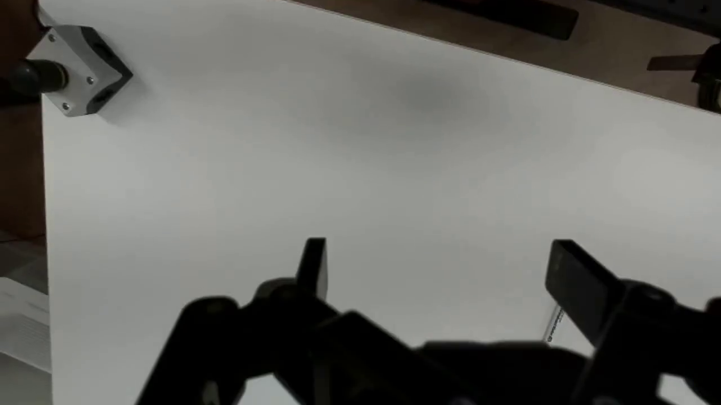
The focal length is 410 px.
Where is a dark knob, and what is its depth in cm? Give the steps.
Pixel: (38, 76)
Edge pixels: (38, 59), (38, 94)
Span in the image = 94 - 59 = 35 px
Real span: about 3.7 cm
Depth = focal length * real span / span in the image = 410 * 3.7 / 35 = 43.3 cm
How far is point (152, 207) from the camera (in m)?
0.581
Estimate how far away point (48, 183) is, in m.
0.586
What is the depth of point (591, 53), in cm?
130.8
